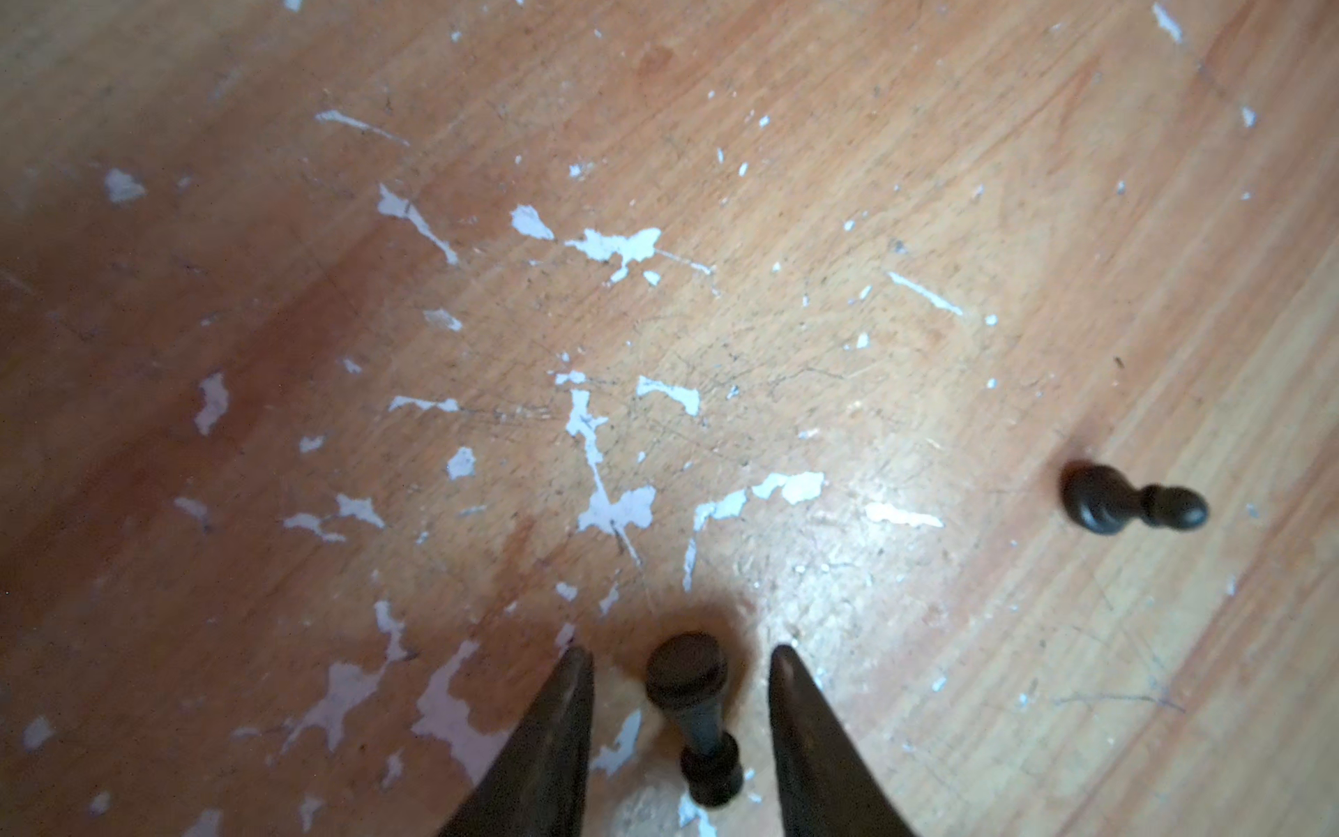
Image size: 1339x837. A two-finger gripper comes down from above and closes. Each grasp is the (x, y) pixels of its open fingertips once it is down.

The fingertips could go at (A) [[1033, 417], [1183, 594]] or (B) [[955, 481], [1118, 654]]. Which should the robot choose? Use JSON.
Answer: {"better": "A", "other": "misses"}

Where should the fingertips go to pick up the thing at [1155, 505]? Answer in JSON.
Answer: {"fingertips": [[1074, 620], [1137, 381]]}

